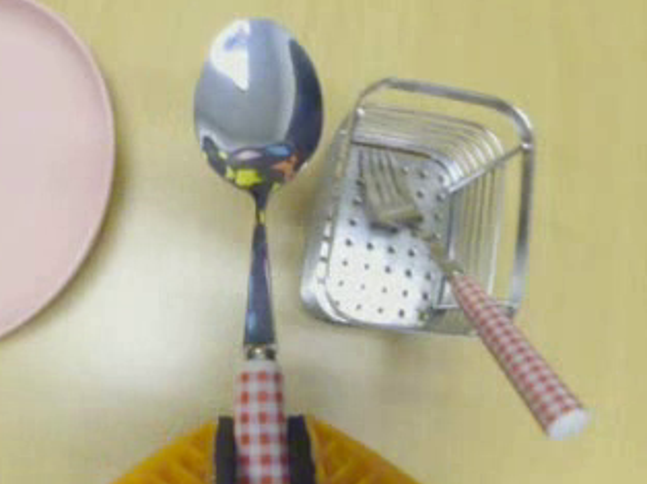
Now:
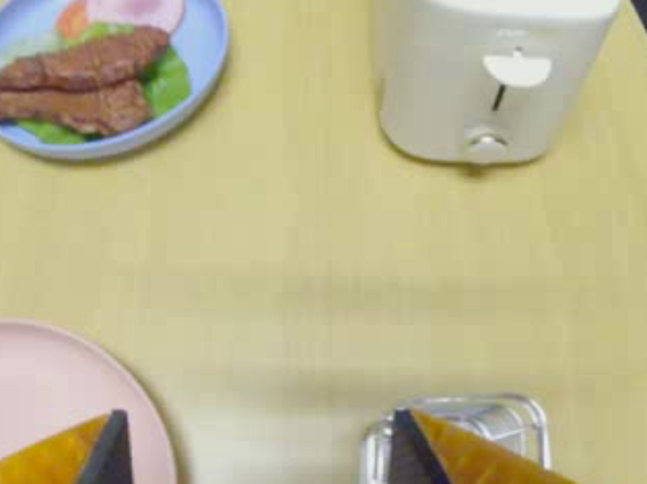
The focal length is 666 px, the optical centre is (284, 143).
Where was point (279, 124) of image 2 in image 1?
out of view
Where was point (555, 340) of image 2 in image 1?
[537, 94]
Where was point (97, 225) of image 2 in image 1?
out of view
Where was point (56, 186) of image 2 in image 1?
out of view
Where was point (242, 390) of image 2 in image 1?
[198, 81]
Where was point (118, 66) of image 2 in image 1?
out of view
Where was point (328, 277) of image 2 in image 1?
out of view
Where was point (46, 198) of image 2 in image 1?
out of view
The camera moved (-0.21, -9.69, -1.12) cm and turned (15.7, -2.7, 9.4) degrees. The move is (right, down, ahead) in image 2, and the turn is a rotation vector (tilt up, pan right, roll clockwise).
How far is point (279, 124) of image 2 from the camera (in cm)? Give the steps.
In image 1: out of view, so can't triangulate
Estimated depth: about 47.4 cm
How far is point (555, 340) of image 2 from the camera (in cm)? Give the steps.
In image 1: (537, 94)
Lens distortion: too large to triangulate
Estimated depth: about 36.5 cm
